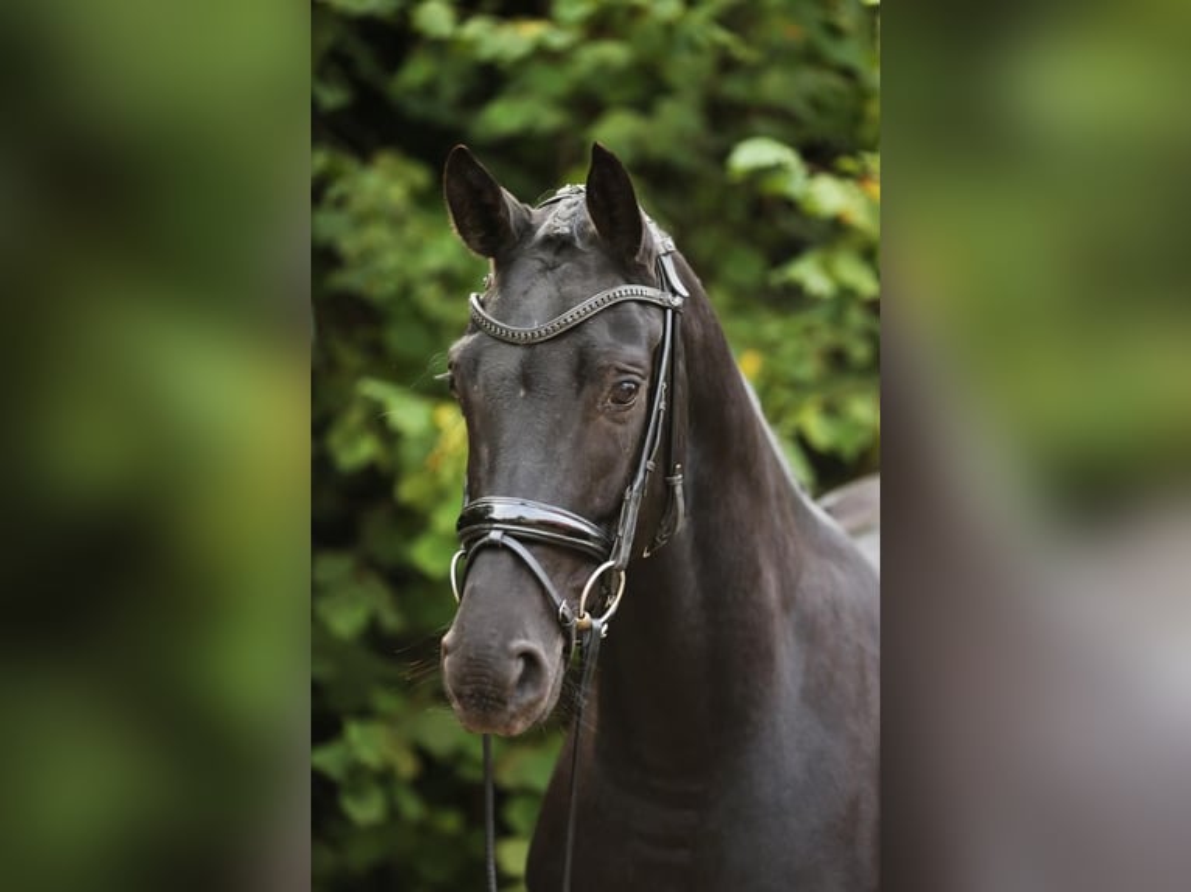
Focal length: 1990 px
How far into the scene is the browband, counting from the camera in feet? Answer in JSON. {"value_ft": 7.6}
